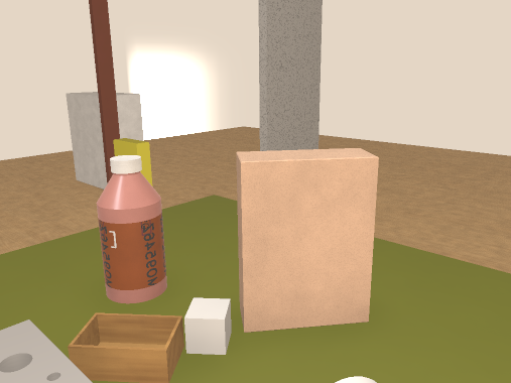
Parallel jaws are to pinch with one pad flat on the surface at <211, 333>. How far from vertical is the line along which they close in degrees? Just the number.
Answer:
90
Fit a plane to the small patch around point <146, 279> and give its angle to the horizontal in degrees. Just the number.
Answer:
90
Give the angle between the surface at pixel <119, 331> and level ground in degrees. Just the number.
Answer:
90
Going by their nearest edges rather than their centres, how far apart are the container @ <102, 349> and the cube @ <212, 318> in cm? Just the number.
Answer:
0.4
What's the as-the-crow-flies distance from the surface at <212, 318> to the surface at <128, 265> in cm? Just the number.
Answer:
12.5
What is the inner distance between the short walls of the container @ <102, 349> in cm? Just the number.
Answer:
7.1
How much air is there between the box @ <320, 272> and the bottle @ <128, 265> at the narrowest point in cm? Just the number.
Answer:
8.9
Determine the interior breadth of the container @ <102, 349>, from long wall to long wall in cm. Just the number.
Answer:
4.3
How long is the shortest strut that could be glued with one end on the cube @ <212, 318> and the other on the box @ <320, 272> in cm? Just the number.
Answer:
1.1
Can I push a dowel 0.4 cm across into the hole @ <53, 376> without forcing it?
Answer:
yes
